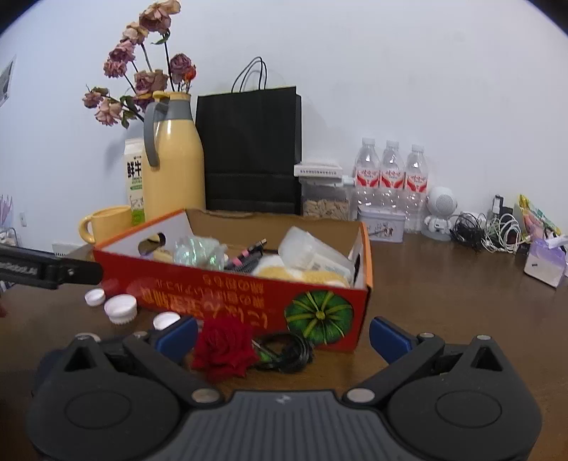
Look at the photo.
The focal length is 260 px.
Q: Is pixel (169,206) farther from the camera than pixel (214,284), or is it the other way around?
A: Pixel (169,206).
Q: Depth reading at pixel (454,68)?
A: 465 mm.
Q: Looking at this photo, what's the depth of pixel (122,72)?
A: 465 mm.
Q: Is pixel (374,159) nearer than 770 mm to the camera or not? (yes/no)
A: Yes.
Q: Out of pixel (110,75) and pixel (78,390), which one is the farther away?
A: Pixel (110,75).
